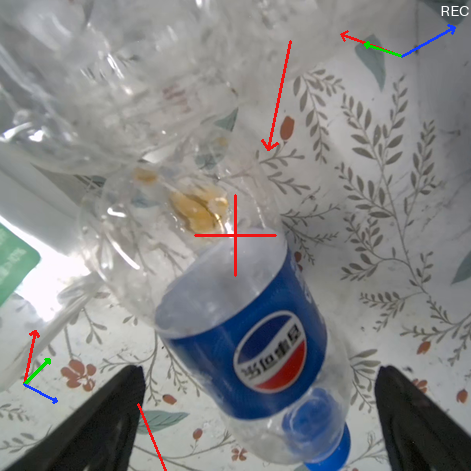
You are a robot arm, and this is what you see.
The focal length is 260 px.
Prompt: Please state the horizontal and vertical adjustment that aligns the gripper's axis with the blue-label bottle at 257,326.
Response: 0.000 meters to the left and 0.026 meters up should do it.

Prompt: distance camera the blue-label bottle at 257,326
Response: That's 0.081 meters.

